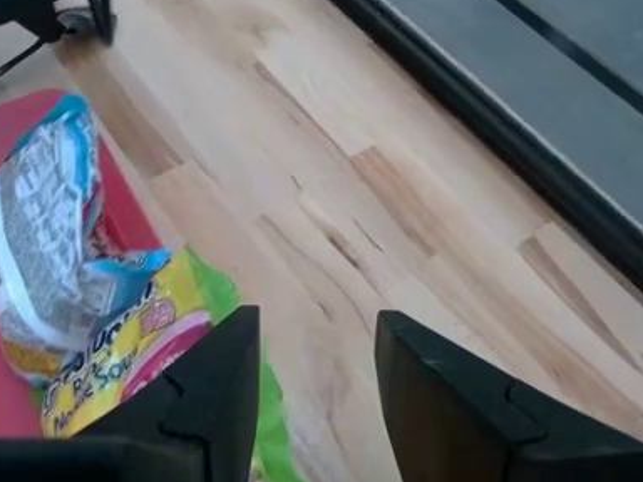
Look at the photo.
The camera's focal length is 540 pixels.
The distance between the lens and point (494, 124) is 41 cm.
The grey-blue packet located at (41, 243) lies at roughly 25 cm from the camera.
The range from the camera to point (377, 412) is 31 cm.
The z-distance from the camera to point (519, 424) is 6 cm.
